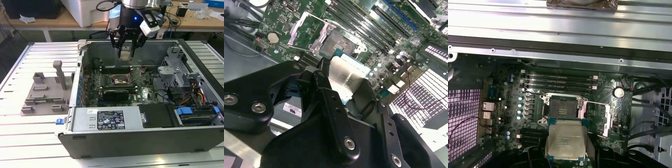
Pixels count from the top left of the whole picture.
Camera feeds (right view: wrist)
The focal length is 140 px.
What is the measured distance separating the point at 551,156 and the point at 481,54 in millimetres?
140

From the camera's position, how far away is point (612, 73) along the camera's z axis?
0.960ft

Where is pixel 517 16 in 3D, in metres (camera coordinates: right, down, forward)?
(-0.098, -0.163, 0.324)

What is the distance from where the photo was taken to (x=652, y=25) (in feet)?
1.01

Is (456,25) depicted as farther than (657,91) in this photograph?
Yes

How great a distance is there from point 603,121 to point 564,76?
0.13m

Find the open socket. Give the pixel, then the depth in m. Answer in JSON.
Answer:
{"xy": [562, 110], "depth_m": 0.295}

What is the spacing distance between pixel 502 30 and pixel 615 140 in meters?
0.36

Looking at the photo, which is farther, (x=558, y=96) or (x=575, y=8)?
(x=575, y=8)

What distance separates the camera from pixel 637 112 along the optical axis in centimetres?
30.4

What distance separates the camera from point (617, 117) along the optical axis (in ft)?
0.96

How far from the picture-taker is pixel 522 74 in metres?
0.29

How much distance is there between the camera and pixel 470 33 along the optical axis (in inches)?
12.92

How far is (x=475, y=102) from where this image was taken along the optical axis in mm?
260

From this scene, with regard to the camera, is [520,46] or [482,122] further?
[482,122]

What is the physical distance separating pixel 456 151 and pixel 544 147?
0.19 m

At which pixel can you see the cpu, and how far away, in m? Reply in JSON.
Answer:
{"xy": [567, 142], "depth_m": 0.155}

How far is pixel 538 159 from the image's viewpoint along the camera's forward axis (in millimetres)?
95

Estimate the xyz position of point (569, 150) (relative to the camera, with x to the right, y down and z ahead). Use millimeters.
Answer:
(11, 73, 157)
